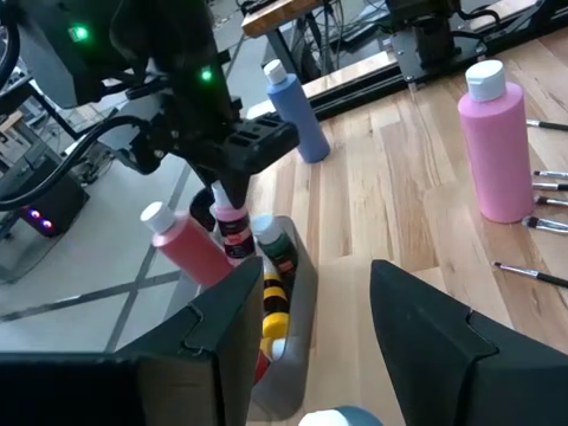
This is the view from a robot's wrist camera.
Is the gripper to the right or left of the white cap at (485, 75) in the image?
left

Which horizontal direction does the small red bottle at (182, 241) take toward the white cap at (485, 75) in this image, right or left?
right

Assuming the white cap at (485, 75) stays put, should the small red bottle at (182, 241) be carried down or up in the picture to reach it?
up

